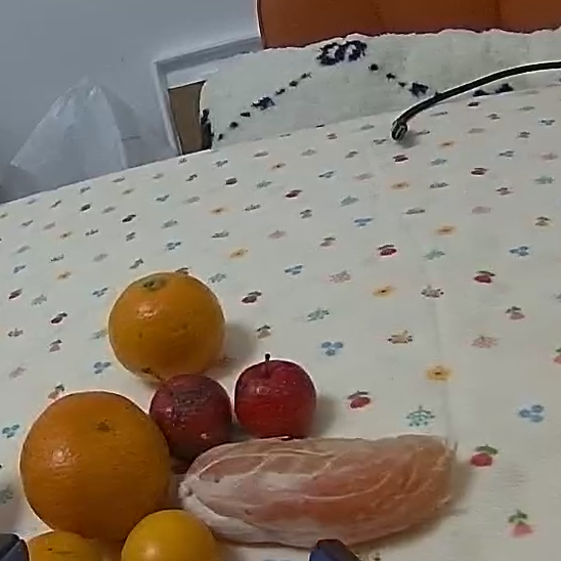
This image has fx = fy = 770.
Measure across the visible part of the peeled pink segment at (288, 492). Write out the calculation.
Physical size: about 6.9 cm
Opposite edges: (180, 496), (451, 488)
Size in the image = sqrt((451 - 180)^2 + (496 - 488)^2) = 271 px
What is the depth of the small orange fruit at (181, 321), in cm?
25.0
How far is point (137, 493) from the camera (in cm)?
19.8
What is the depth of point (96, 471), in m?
0.196
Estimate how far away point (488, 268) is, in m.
0.252
